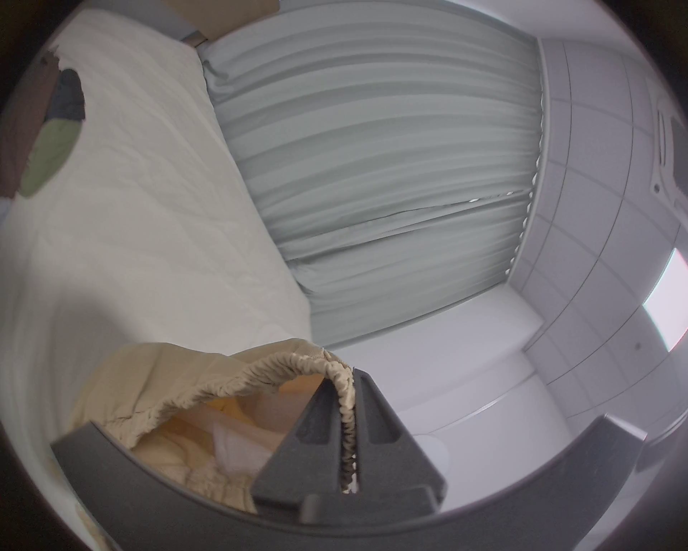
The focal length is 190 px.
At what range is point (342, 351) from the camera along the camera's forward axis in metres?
2.03

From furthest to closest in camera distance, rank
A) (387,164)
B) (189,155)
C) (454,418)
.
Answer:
(454,418) > (387,164) > (189,155)

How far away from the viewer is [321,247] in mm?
1296

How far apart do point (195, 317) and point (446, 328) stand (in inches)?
87.87

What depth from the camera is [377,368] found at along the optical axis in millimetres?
1818

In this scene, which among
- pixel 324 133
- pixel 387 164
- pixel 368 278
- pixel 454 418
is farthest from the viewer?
pixel 454 418

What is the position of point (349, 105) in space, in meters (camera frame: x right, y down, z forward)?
(0.031, -0.917, 0.783)

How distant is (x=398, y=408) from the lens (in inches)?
69.12

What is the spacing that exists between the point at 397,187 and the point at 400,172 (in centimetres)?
10.3

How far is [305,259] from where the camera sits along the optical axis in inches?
55.18

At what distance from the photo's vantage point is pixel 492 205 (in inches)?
52.24

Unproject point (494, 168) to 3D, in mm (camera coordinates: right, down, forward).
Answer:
(1224, -874, 1112)

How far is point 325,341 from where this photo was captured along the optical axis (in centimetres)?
197.9

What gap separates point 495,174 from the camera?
3.780 ft

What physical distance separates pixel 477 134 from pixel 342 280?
5.018ft

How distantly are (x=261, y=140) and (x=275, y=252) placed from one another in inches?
26.70

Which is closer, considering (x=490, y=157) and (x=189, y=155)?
(x=189, y=155)

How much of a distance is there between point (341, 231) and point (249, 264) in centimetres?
68.7

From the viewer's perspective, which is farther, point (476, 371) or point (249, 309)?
point (476, 371)

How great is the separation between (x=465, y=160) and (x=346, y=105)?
916 mm

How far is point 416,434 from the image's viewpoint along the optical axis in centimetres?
165.8

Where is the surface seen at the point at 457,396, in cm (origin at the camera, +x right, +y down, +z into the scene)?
(145.0, 153.9, 189.0)

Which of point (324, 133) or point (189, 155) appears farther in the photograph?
point (324, 133)
